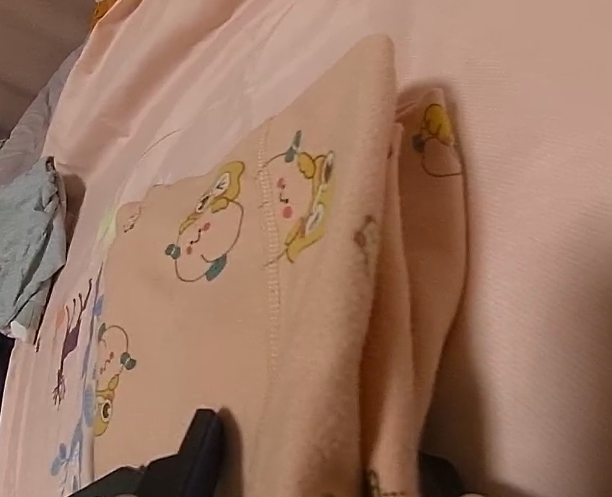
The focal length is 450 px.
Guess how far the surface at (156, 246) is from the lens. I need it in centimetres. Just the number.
18
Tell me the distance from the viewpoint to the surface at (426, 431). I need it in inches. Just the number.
4
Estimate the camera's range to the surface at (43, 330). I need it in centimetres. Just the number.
53
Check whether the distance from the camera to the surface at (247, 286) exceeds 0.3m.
nope
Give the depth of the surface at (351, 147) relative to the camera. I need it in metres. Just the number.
0.11
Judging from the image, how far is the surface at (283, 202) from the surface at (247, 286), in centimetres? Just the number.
3
